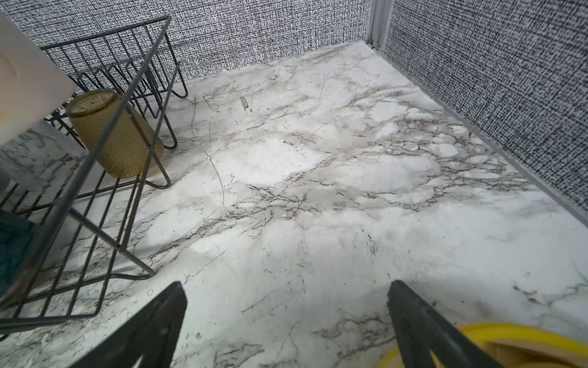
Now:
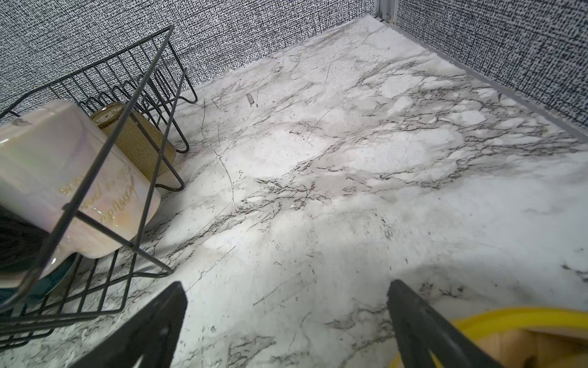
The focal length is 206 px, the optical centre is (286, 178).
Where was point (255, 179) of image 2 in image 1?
[247, 185]
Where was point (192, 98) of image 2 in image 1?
[182, 93]
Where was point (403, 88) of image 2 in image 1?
[390, 114]
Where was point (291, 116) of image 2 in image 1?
[285, 126]
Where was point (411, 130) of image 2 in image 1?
[396, 155]
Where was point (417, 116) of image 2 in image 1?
[401, 142]
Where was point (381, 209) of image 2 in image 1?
[367, 226]
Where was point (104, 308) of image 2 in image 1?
[73, 311]
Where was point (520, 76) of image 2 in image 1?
[485, 118]
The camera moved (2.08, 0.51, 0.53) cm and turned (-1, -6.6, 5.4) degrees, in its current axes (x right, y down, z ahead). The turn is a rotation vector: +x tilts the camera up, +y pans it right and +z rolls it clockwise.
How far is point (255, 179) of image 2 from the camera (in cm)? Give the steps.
In image 1: (247, 185)
Lens distortion: small
With the camera's turn undone = (247, 185) rotated by (1, 6.6, -5.4) degrees = (272, 184)
Shift in x = 272 - 255 = 17 px
Pixels from centre = 272 - 286 = -14 px
Depth = (focal length · move right - pixels from centre · move ahead) / shift = (206 · 2.08 - (-14) · 0.53) / 17 = (428.48 - (-7.42)) / 17 = 435.9 / 17 = 25.6 cm
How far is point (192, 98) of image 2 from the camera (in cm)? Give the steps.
In image 1: (182, 93)
Lens distortion: small, but non-square pixels can throw off triangulation
Depth ≈ 45.7 cm
